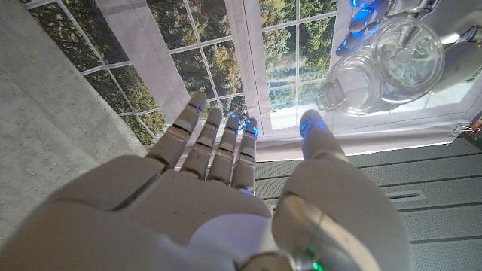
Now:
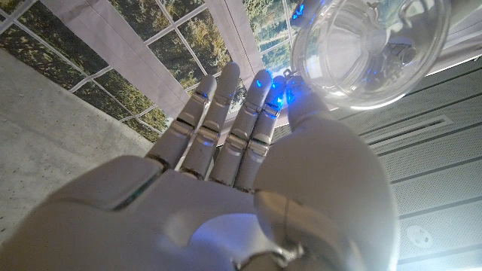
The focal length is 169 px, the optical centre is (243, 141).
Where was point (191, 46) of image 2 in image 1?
[210, 66]
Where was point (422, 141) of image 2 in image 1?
[399, 210]
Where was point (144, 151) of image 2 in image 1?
[133, 150]
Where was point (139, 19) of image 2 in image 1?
[171, 31]
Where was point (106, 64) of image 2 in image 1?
[127, 59]
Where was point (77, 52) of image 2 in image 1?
[104, 41]
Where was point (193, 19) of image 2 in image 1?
[218, 45]
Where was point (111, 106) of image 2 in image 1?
[116, 98]
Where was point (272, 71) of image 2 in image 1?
[275, 107]
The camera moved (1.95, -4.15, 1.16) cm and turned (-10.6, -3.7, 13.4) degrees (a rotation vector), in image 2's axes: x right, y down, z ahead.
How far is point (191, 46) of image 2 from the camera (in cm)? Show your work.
In image 1: (210, 66)
Lens distortion: small, but non-square pixels can throw off triangulation
Depth ≈ 57.4 cm
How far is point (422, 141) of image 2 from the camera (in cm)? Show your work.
In image 1: (399, 210)
Lens distortion: small, but non-square pixels can throw off triangulation
Depth ≈ 119.9 cm
